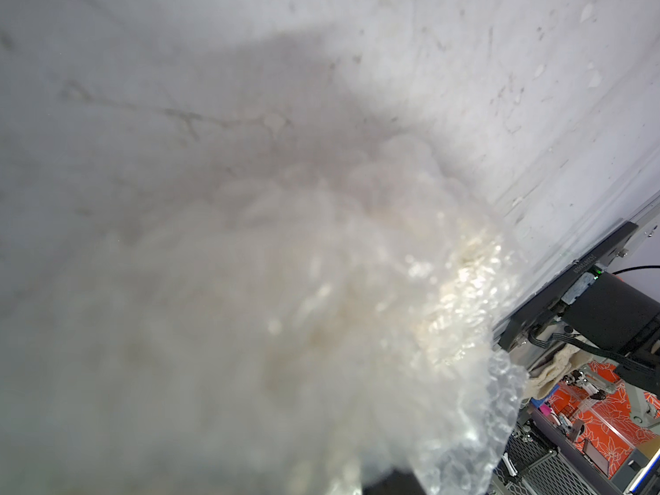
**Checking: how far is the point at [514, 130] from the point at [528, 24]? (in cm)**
about 3 centimetres

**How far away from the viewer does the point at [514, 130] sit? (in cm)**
about 9 centimetres

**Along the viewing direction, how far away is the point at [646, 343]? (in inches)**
about 11 inches

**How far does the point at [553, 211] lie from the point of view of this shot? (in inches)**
about 6 inches

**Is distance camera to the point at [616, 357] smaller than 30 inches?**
yes

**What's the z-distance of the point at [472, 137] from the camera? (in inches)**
about 3 inches

